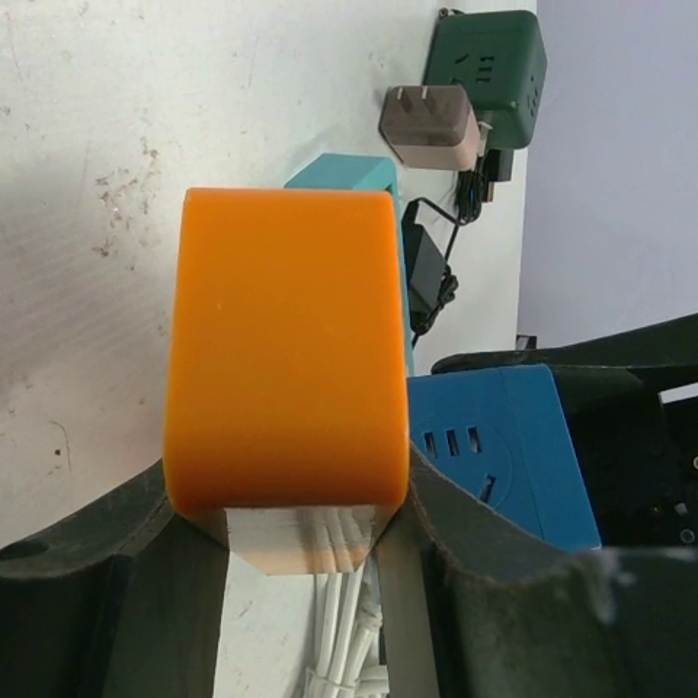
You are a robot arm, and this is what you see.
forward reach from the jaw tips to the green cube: 10.4 in
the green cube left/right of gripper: right
